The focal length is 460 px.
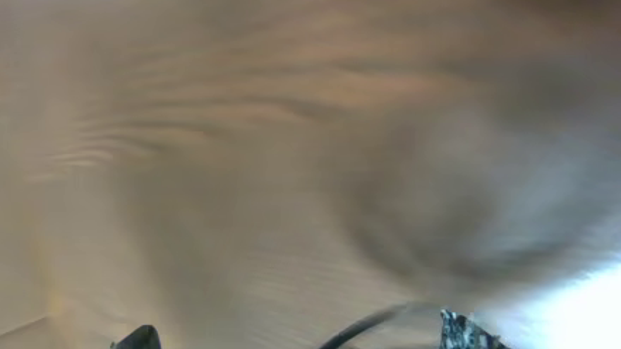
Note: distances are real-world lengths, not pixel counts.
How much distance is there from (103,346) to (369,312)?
0.553m

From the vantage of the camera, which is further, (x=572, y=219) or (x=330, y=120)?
(x=330, y=120)

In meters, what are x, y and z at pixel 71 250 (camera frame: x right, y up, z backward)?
(-0.338, -0.108, -0.625)

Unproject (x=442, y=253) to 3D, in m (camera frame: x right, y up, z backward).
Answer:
(0.055, -0.033, -0.192)

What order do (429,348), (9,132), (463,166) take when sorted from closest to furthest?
(463,166)
(429,348)
(9,132)

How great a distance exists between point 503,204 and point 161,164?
0.264m

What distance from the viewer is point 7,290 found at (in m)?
0.783

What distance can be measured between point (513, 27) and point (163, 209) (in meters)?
0.302

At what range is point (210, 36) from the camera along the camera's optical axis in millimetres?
268

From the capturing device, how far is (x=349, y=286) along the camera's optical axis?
0.776 feet

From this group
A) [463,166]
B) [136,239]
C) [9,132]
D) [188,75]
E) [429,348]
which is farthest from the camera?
[9,132]

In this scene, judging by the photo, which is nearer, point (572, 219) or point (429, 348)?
point (572, 219)

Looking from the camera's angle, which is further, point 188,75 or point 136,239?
point 136,239

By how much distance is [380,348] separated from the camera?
0.231m

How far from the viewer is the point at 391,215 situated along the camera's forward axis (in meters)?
0.206

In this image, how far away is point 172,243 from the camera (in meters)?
0.376

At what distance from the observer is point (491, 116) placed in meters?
0.164

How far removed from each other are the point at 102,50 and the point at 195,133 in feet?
0.470

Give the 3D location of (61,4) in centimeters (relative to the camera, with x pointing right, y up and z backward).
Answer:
(-23.1, 15.7, -42.2)

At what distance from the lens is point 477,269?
0.596ft

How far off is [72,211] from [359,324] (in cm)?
46.8

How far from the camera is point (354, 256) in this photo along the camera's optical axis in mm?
229

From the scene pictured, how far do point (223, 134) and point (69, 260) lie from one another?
49.3 centimetres
